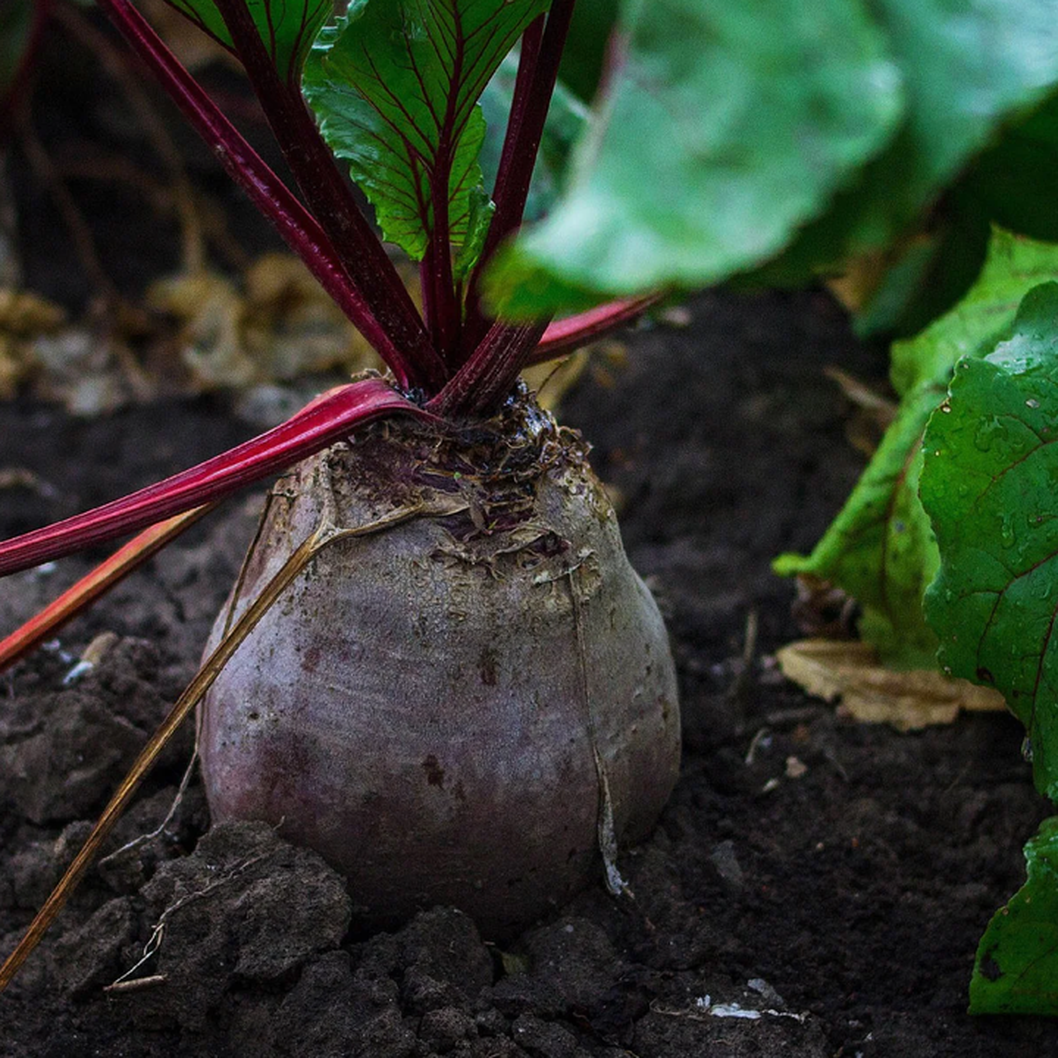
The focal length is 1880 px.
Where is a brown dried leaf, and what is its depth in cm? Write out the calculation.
Location: (879, 686)
Endpoints: (776, 657), (1005, 707)
Apparent size = √((1005 - 776)² + (707 - 657)²) = 234 px
Physical size ≈ 5.2 cm
Distance = focal length · physical size / apparent size = 1880 · 5.2 / 234 = 41.8 cm
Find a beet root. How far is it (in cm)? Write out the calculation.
Location: (448, 676)
Endpoints: (448, 434), (448, 901)
Apparent size = 901 - 434 = 467 px
Physical size ≈ 8.4 cm
Distance = focal length · physical size / apparent size = 1880 · 8.4 / 467 = 33.8 cm
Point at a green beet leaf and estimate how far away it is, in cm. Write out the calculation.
Location: (883, 542)
Endpoints: (883, 660), (919, 390)
Apparent size = √((919 - 883)² + (660 - 390)²) = 272 px
Physical size ≈ 6.0 cm
Distance = focal length · physical size / apparent size = 1880 · 6.0 / 272 = 41.5 cm
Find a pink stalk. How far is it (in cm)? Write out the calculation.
Location: (588, 326)
Endpoints: (526, 362), (660, 294)
Apparent size = √((660 - 526)² + (362 - 294)²) = 150 px
Physical size ≈ 2.9 cm
Distance = focal length · physical size / apparent size = 1880 · 2.9 / 150 = 36.3 cm
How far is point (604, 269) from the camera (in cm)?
23.4
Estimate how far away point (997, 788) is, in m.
0.386
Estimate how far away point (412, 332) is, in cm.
34.2
